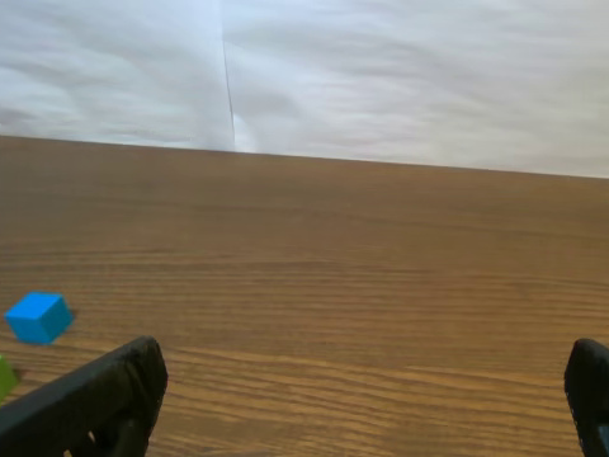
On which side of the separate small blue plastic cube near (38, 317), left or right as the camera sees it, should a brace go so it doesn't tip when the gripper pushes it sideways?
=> left
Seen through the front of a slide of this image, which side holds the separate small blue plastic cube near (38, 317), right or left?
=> left
